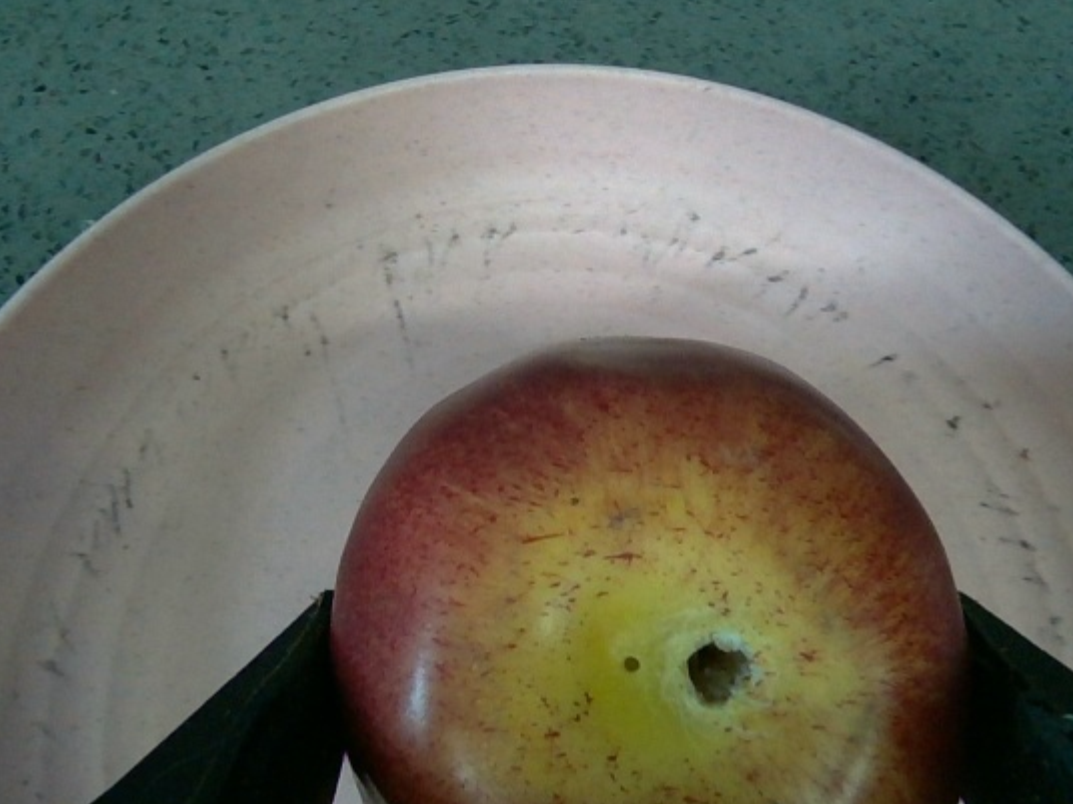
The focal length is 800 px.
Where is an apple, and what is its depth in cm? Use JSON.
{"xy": [651, 633], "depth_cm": 7.4}
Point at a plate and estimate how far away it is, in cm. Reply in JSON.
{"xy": [153, 449], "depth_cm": 14.2}
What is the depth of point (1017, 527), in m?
0.148
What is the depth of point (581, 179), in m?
0.161
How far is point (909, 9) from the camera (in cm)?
20.5
